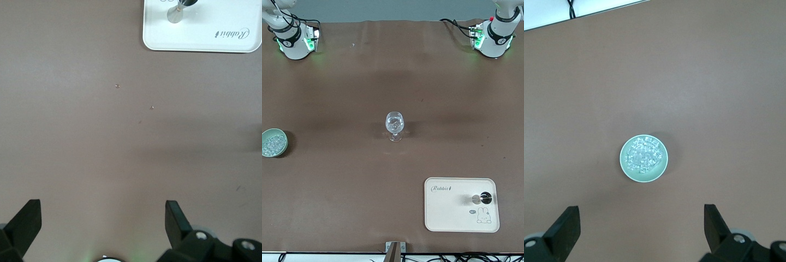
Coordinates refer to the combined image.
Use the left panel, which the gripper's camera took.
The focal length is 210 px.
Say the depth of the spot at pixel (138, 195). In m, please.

0.640

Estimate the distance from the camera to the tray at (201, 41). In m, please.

0.571

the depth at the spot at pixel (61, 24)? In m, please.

0.549

